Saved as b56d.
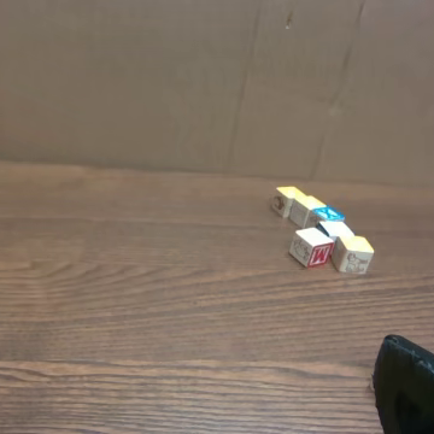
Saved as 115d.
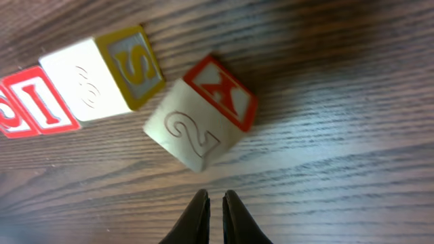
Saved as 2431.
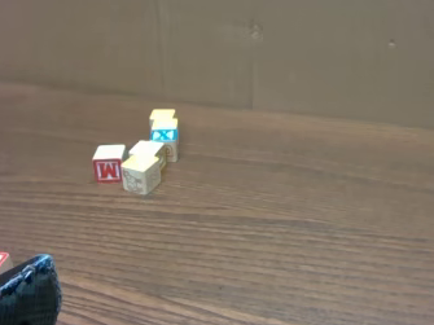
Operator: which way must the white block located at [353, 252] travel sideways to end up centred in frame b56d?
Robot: left
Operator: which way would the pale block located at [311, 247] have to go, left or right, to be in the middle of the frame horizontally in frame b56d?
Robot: left
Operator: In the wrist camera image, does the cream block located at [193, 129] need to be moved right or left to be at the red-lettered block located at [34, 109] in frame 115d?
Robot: left
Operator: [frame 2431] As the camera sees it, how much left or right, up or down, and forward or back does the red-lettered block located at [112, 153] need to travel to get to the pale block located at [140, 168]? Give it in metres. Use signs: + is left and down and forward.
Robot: [-0.039, 0.013, -0.026]
